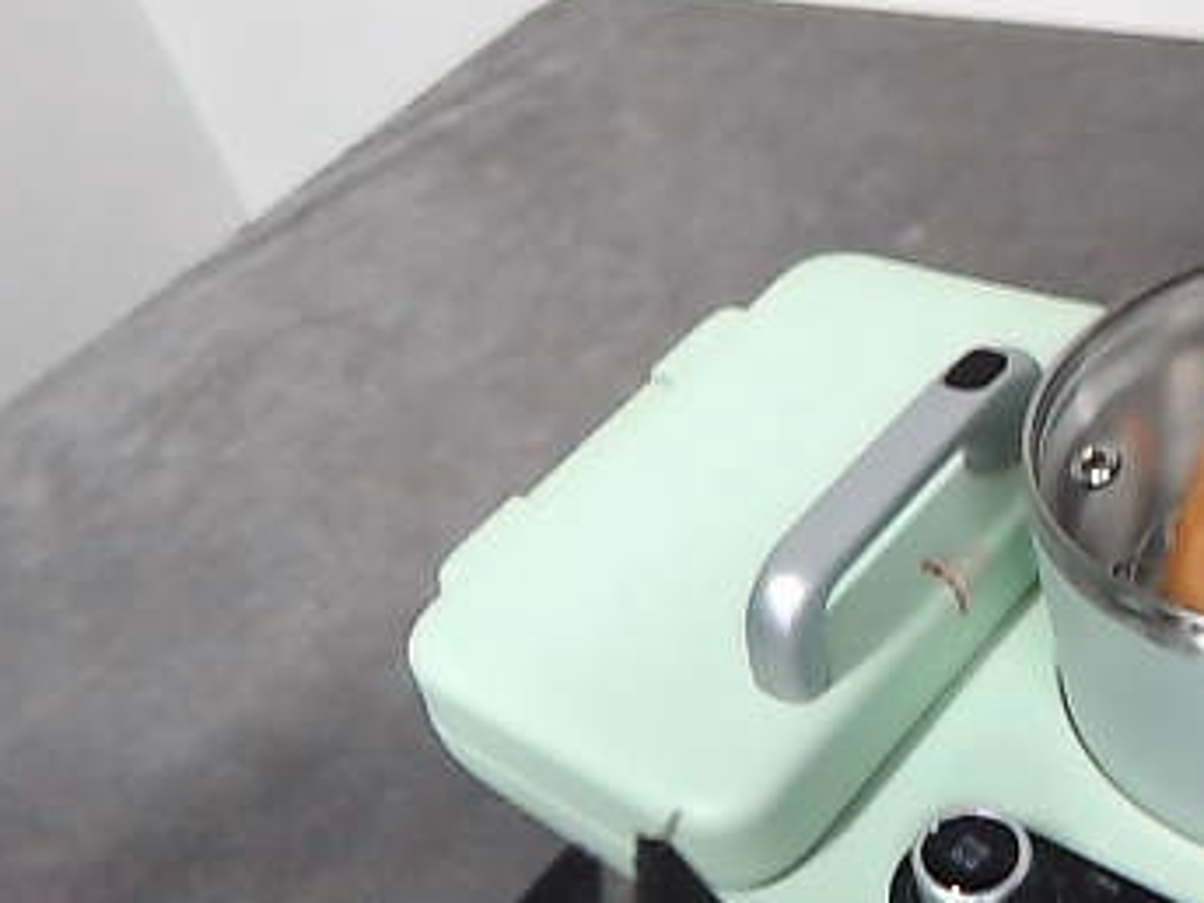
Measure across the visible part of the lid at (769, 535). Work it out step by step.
Real size ≈ 25.3 cm
Endpoints: (540, 812), (978, 285)
Apparent size = √((978 - 540)² + (812 - 285)²) = 685 px
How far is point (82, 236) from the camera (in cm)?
165.0
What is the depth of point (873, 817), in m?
0.47
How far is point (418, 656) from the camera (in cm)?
54.2
